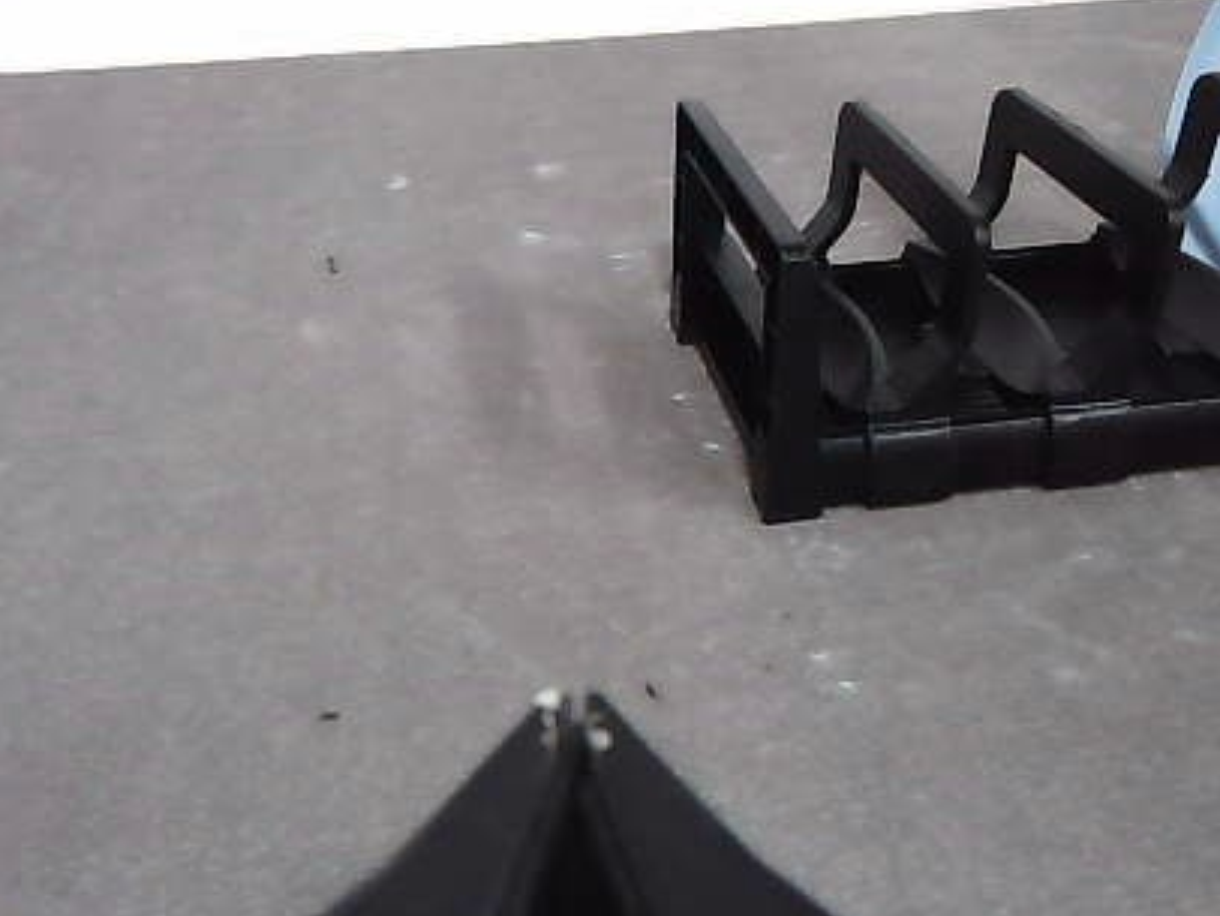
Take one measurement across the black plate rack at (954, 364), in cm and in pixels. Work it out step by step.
Physical span ≈ 10.1 cm
Edge pixels: (1081, 131), (1099, 481)
Apparent span = √((1099 - 1081)² + (481 - 131)²) = 350 px
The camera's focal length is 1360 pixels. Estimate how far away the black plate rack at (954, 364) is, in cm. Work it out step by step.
Depth = focal length × physical span / apparent span = 1360 × 10.1 / 350 = 39.2 cm
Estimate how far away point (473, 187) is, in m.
0.585
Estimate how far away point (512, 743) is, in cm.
11.7
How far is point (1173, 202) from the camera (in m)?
0.350
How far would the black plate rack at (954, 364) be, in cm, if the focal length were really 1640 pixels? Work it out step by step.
Depth = focal length × physical span / apparent span = 1640 × 10.1 / 350 = 47.3 cm
